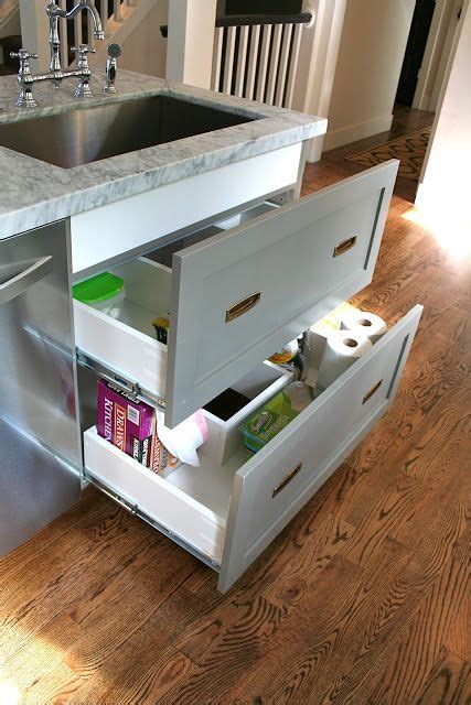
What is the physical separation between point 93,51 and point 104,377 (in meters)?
0.86

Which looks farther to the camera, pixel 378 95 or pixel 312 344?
pixel 378 95

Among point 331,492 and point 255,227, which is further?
point 331,492

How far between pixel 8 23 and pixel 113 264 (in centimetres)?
485

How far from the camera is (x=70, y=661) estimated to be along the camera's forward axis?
47.0 inches

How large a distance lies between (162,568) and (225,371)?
0.48 metres

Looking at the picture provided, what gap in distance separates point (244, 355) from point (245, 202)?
487 millimetres

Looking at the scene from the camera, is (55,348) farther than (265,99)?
No

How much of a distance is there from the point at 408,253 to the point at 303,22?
150 centimetres

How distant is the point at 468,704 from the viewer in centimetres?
120

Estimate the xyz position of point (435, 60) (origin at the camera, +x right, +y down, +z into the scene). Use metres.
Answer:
(1.77, -2.60, 5.75)

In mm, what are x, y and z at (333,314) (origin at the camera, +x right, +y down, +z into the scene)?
(373, -145, 2459)

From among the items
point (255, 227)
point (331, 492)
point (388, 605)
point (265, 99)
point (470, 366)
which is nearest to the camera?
point (255, 227)

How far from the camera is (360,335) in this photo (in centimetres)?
174

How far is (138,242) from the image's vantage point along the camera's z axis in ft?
4.35

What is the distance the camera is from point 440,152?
11.7 feet

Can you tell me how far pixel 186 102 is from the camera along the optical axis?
1786 mm

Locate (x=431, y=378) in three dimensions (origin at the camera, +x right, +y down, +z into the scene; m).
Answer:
(0.66, 0.09, 2.17)

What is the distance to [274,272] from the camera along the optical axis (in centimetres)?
125

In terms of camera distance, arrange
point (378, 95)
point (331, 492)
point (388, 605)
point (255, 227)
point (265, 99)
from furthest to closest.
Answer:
point (378, 95) > point (265, 99) > point (331, 492) > point (388, 605) > point (255, 227)

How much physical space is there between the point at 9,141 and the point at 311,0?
109 inches

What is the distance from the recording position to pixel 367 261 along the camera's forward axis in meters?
1.69

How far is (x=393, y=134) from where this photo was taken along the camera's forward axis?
5055 mm
